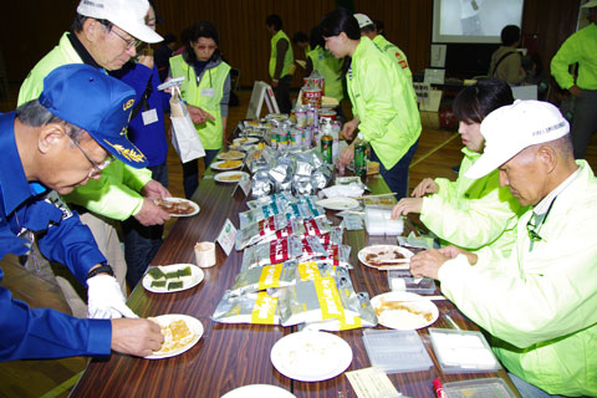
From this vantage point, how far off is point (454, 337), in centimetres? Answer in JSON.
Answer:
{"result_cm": 126.1}
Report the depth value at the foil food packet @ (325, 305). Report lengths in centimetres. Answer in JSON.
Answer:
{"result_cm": 131.0}
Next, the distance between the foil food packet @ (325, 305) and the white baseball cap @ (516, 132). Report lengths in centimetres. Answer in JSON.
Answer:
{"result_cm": 56.7}
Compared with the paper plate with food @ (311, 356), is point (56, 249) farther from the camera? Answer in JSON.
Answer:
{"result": true}
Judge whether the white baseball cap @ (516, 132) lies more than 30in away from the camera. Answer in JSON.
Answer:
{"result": true}
